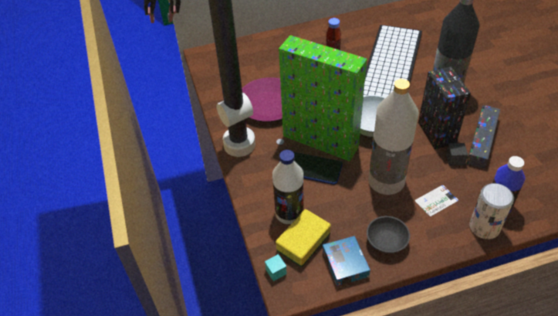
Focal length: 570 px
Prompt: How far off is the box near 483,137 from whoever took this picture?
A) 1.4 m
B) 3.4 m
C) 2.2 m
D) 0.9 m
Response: A) 1.4 m

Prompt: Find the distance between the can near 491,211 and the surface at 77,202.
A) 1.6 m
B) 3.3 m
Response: A) 1.6 m

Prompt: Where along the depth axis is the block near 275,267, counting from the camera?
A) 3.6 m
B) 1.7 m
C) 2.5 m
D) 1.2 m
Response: D) 1.2 m

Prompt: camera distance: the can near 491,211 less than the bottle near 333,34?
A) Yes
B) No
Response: A) Yes

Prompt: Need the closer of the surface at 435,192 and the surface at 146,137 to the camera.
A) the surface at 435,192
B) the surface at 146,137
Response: A) the surface at 435,192

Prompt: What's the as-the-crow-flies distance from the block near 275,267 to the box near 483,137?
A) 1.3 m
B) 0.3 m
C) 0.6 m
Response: C) 0.6 m

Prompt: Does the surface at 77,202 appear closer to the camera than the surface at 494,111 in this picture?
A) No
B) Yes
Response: A) No

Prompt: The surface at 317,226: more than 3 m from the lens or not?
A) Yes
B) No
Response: B) No

